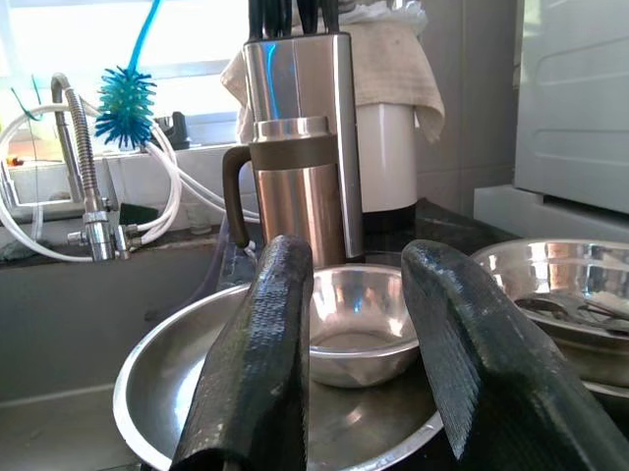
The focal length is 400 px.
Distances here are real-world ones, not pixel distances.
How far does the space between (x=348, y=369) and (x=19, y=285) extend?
57.1cm

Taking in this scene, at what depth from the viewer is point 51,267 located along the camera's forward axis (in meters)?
0.57

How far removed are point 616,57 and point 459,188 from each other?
33.5cm

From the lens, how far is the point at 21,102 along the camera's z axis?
52.5cm

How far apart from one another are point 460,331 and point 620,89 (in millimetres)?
455

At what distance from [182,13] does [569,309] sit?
0.66 metres

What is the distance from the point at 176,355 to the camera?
0.26m

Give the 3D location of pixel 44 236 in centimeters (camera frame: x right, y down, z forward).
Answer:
(-39.8, 1.2, 57.3)

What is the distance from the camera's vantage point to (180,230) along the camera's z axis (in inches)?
25.08

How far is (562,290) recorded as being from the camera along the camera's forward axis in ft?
0.91

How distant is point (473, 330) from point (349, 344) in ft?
0.69

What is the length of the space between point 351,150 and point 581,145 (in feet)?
0.87

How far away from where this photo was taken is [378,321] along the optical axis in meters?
0.27

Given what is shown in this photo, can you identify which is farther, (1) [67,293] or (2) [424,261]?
(1) [67,293]

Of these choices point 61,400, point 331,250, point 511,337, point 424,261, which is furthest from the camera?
point 61,400

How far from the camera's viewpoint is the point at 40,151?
59.6cm

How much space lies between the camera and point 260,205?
0.37m

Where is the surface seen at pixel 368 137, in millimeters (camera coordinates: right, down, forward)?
(70, -119, 510)

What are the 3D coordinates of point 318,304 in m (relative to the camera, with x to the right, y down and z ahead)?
(0.004, 0.057, 0.295)

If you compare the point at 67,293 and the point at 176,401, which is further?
the point at 67,293

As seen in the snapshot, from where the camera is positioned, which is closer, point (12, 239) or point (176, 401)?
point (176, 401)

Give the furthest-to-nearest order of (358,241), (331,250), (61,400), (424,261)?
(61,400)
(358,241)
(331,250)
(424,261)

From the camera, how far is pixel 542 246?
0.30 metres
